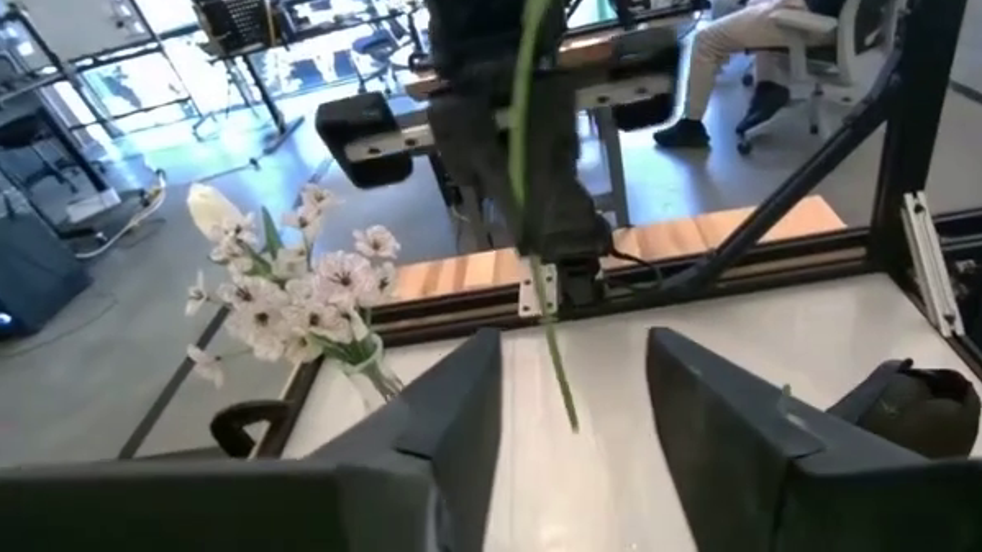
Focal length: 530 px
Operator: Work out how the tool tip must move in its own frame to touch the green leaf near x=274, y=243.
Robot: 189 millimeters left, 60 millimeters down and 260 millimeters forward.
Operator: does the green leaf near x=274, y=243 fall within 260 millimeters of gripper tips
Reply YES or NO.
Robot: NO.
